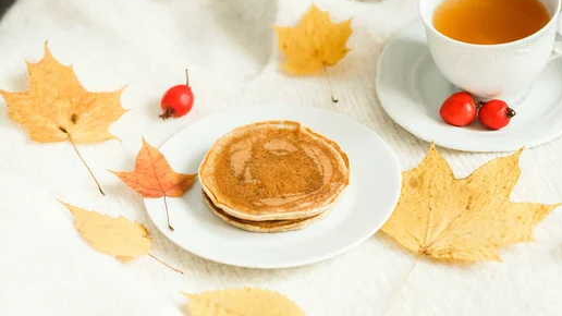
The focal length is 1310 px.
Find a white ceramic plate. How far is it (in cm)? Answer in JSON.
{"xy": [282, 245], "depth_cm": 80.3}
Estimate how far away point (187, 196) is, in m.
0.842
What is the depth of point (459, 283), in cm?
78.5
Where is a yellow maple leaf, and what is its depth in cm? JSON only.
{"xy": [461, 214], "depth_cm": 81.1}
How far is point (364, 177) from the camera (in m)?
0.842
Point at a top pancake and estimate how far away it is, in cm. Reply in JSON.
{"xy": [273, 172], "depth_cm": 83.6}
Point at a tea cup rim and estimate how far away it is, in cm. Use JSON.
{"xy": [495, 46], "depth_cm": 83.9}
